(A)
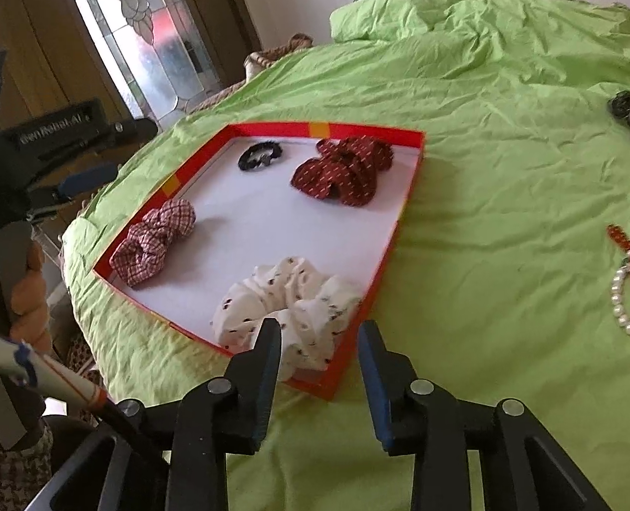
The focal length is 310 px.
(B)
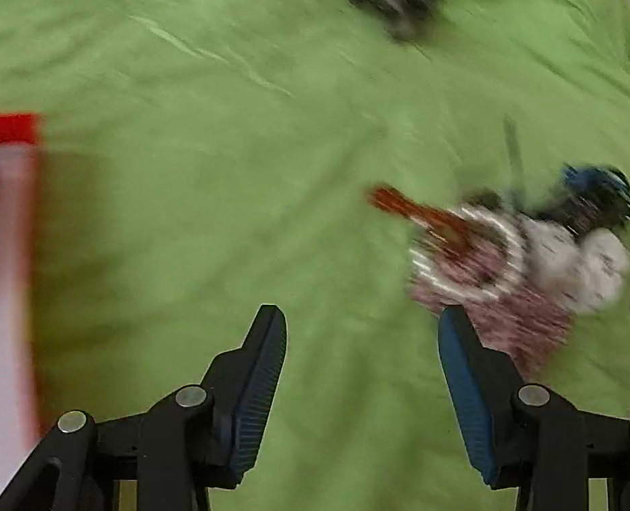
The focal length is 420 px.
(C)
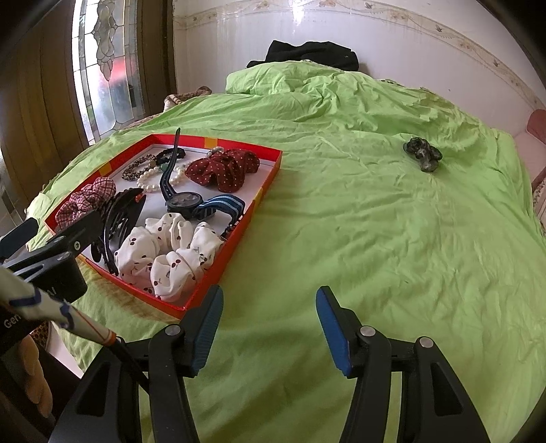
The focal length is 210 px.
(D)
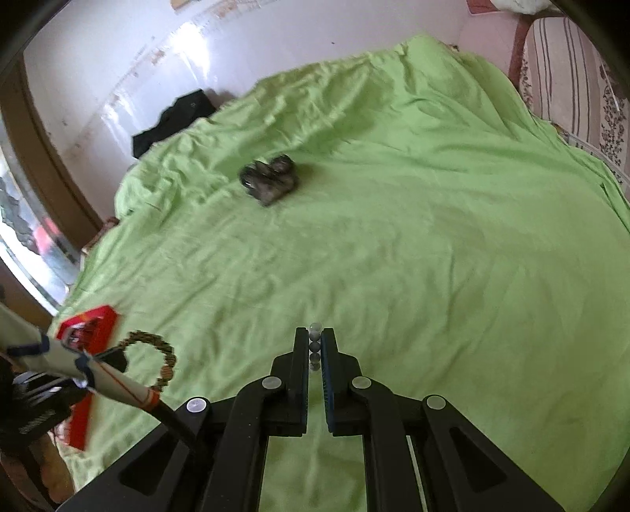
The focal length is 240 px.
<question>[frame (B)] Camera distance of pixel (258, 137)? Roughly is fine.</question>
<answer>roughly 253 mm</answer>
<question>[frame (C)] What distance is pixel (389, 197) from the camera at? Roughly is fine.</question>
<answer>roughly 272 mm</answer>
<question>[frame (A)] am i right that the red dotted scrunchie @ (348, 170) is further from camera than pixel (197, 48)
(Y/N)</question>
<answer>N</answer>
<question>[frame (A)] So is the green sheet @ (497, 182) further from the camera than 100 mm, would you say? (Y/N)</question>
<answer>Y</answer>
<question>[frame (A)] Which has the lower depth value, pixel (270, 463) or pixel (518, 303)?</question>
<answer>pixel (270, 463)</answer>
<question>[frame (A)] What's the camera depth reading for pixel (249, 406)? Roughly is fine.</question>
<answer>roughly 74 mm</answer>
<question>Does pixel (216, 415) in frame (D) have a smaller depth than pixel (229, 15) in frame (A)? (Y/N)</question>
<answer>Y</answer>
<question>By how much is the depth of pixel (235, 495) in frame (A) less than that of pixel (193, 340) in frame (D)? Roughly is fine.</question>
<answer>92 mm</answer>
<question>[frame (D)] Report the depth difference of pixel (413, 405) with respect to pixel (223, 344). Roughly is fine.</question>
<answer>roughly -142 mm</answer>
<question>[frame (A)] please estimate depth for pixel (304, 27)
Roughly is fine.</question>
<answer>roughly 935 mm</answer>
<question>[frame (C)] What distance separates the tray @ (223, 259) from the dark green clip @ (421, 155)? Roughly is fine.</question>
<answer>roughly 461 mm</answer>
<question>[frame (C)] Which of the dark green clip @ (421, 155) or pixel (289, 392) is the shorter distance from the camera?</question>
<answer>pixel (289, 392)</answer>
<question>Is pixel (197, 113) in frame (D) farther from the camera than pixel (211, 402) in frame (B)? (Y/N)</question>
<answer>Y</answer>
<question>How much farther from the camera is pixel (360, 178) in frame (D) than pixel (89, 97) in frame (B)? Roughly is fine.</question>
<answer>85 mm</answer>
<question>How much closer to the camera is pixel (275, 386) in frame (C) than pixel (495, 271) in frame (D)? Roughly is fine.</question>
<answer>47 mm</answer>
